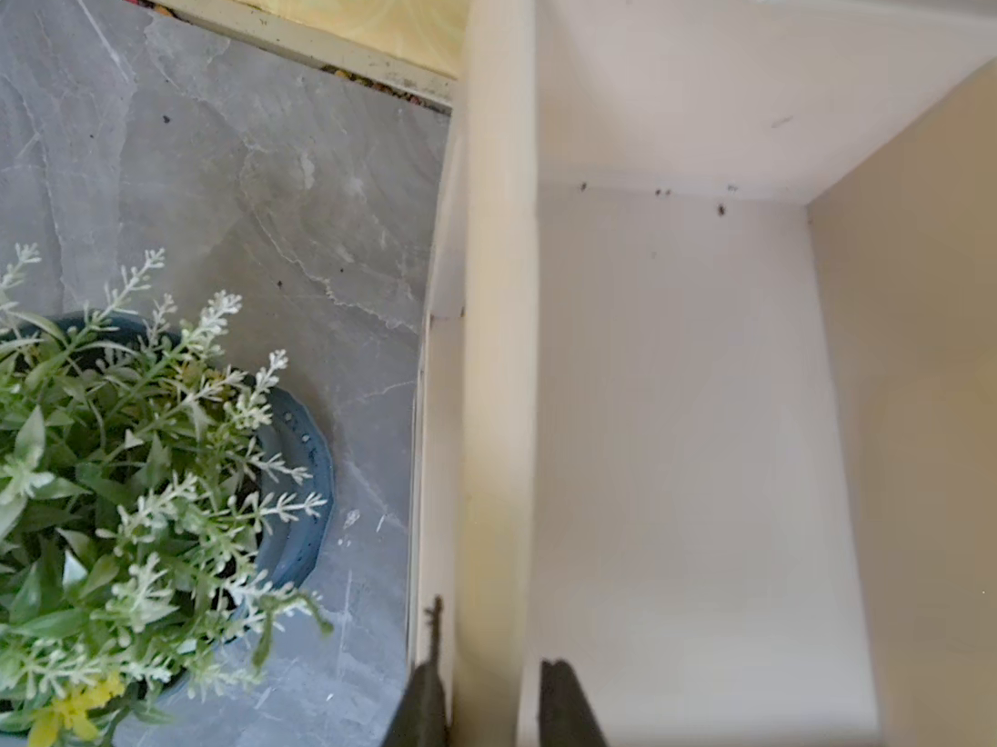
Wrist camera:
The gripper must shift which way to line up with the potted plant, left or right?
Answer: Left.
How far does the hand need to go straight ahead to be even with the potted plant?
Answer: About 6.8 cm.
